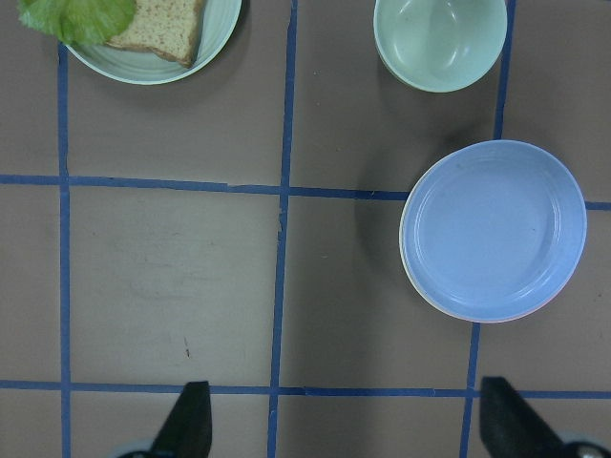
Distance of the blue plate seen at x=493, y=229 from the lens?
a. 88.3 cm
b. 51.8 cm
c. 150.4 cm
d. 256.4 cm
b.

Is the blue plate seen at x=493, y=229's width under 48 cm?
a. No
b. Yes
b.

